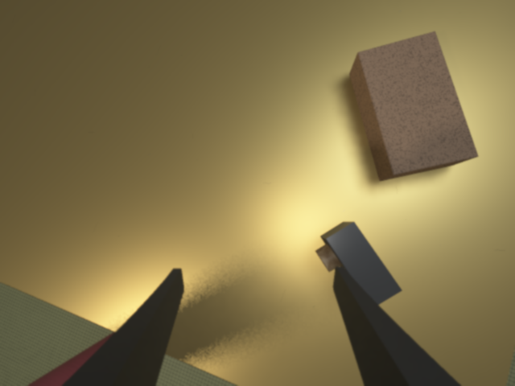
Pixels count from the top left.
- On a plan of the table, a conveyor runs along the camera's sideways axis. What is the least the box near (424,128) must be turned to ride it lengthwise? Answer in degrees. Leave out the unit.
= 78
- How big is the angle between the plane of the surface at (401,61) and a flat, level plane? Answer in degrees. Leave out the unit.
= 0
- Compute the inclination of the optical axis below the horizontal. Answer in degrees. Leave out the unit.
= 80
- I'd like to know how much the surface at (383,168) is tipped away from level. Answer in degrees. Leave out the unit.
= 90
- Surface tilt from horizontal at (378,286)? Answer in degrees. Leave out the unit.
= 0
